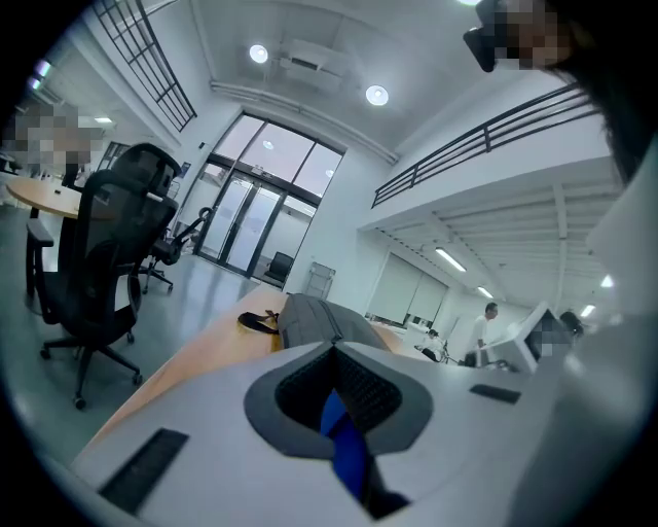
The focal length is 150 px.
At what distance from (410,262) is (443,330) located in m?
3.507

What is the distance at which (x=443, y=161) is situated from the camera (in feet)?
6.256

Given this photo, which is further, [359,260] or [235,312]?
[359,260]

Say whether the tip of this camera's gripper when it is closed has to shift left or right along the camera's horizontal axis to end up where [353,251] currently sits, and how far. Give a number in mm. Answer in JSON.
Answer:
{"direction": "right", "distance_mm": 576}

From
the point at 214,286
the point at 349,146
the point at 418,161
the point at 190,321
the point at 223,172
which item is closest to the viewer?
the point at 190,321

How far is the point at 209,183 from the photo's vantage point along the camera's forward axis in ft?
10.942

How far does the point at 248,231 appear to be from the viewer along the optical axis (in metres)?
3.691

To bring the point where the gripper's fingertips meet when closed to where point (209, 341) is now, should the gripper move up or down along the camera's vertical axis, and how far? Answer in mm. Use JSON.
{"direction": "down", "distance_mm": 115}

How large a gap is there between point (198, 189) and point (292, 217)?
2.809 meters

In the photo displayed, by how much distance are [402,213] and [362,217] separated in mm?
1717

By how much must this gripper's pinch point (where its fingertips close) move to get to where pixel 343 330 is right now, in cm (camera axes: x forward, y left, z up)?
(21.5, -2.0, -9.1)

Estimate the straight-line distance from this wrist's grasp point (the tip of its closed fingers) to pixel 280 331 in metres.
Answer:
0.326

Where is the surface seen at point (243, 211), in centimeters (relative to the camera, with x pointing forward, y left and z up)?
(363.1, 229.8, 140.0)

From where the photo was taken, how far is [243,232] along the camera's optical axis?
366.1 cm

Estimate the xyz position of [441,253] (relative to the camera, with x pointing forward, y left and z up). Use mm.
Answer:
(2996, -2414, 250)

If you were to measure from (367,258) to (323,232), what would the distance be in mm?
1416

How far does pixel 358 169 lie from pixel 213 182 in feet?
13.421

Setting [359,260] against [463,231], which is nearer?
[463,231]

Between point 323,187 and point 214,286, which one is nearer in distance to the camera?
point 214,286

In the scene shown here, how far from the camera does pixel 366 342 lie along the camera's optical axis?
0.329 metres

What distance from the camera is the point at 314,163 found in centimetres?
401.0

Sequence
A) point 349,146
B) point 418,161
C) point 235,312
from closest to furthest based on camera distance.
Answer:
1. point 235,312
2. point 418,161
3. point 349,146

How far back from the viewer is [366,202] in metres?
4.143

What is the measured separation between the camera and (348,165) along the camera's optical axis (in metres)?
3.989

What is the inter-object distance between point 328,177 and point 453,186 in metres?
3.429

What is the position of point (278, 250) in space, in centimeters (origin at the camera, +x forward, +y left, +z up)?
(391.5, 138.2, 37.7)

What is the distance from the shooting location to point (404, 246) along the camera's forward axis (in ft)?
14.880
